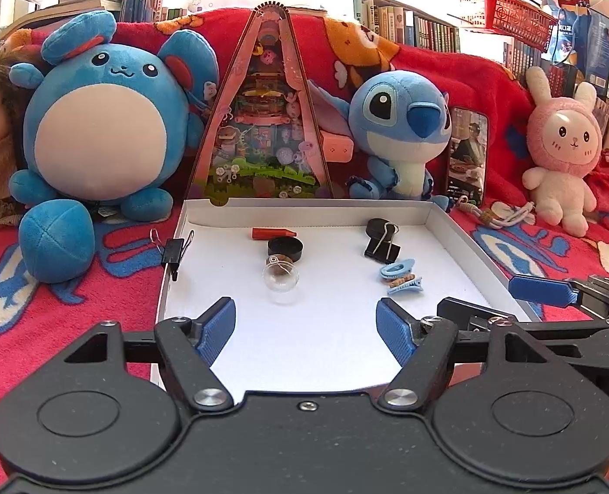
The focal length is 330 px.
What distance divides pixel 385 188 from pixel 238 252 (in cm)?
20.4

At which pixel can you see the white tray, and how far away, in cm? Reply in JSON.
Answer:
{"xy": [458, 237], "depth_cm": 34.1}

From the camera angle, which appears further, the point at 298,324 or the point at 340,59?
the point at 340,59

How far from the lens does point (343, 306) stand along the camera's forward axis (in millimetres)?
270

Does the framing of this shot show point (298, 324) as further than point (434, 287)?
No

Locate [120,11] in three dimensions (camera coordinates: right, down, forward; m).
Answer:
(-0.255, -0.316, 0.302)

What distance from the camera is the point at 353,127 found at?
1.246 feet

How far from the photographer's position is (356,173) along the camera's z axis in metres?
0.410

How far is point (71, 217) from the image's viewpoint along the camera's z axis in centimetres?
22.9

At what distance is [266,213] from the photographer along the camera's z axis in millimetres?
346

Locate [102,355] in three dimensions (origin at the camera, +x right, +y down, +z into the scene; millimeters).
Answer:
(-61, 34, 81)

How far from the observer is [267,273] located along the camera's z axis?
291 millimetres

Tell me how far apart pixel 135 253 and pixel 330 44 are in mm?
369

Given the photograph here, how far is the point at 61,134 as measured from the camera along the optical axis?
23.2cm

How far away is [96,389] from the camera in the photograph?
56mm

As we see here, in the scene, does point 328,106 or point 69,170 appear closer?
point 69,170

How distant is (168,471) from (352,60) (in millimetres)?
475

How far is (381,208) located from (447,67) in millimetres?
297
